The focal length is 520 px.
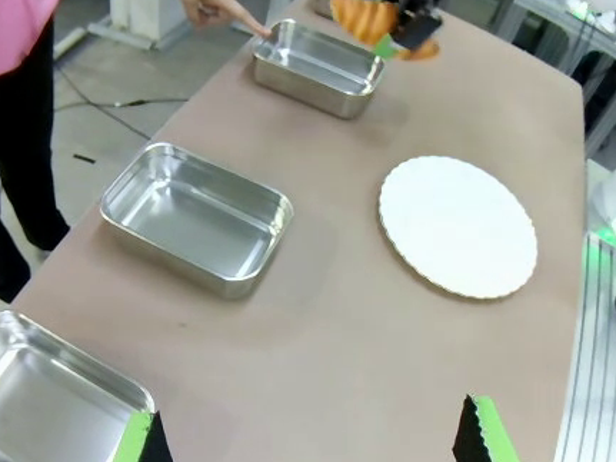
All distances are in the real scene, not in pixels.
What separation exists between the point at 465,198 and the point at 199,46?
1.919 meters

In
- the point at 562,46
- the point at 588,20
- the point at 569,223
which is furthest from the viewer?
the point at 562,46

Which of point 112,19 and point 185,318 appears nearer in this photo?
point 185,318

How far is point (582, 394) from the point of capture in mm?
723

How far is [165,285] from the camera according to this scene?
1.732ft

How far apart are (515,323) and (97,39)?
7.450ft

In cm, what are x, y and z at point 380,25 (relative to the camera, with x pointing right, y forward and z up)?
(8.9, 59.0, 24.8)

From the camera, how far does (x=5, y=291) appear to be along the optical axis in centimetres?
124.1

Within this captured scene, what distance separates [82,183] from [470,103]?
1.359 m

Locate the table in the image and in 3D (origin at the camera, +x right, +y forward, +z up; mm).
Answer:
(330, 343), at (24, 527, -116)

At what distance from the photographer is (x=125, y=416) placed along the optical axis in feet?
1.421

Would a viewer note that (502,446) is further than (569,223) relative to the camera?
No

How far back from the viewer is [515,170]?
0.762 meters

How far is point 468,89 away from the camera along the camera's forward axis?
867 mm

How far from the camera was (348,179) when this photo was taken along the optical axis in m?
0.671

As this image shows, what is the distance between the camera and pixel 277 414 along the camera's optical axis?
47.1cm

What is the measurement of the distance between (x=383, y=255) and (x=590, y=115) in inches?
67.04

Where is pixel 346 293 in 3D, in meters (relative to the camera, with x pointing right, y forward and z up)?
(0.043, 0.568, -0.069)
